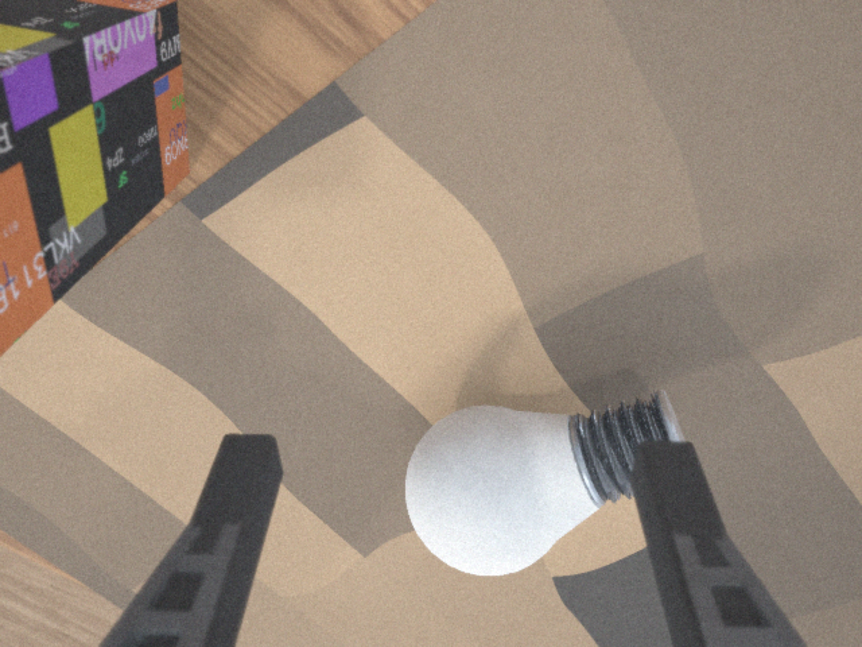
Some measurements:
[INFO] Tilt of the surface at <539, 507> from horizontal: 27°
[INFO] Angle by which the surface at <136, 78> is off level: 90°
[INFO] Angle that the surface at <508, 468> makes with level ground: 61°
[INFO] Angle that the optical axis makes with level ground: 55°
